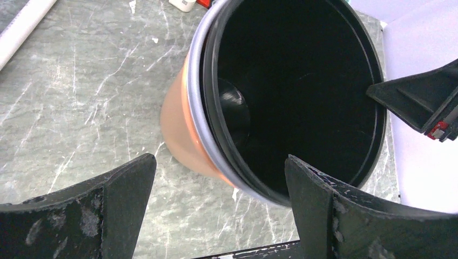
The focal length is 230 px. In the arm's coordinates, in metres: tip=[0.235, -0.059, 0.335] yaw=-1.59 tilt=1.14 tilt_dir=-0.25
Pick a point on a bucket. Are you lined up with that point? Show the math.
Bucket: pixel (266, 101)
Where the gripper would land if it went straight down: (148, 170)
Error right in the image ≈ 0.170 m
Error up in the image ≈ 0.119 m
Image right, in the arm's axes = (cos(yaw), sin(yaw)) = (cos(-1.59), sin(-1.59)) = (-0.019, -1.000)
Image up, in the arm's axes = (-sin(yaw), cos(yaw)) = (1.000, -0.019)
Move = error right * image right + error up * image up = 0.170 * (-0.019, -1.000) + 0.119 * (1.000, -0.019) = (0.116, -0.172) m
Goal = tip + move = (0.235, -0.059) + (0.116, -0.172) = (0.351, -0.231) m
Length of the move = sqrt(0.116^2 + (-0.172)^2) = 0.207 m
Lined up (within 0.02 m)? 0.207 >= 0.02, so no
